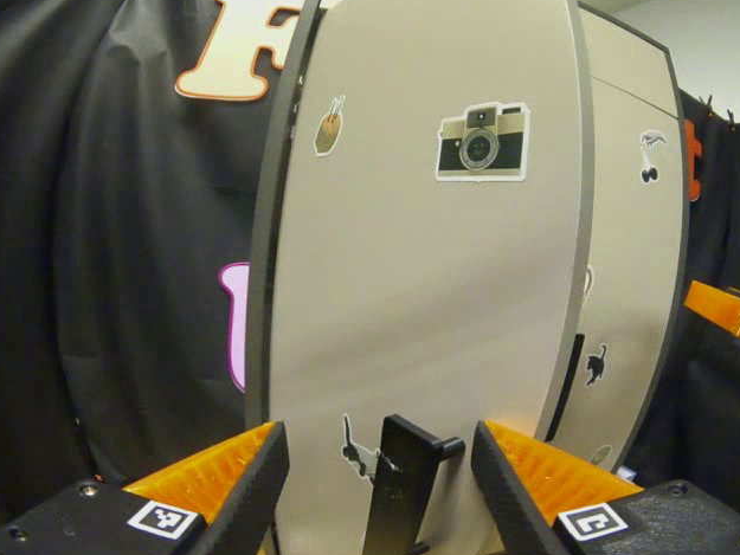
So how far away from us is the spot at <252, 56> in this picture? about 559 mm
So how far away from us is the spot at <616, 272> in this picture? about 350 mm
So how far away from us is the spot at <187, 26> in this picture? about 513 mm
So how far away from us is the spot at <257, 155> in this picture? about 606 mm
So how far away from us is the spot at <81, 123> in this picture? about 447 mm
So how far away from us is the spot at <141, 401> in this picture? about 569 mm
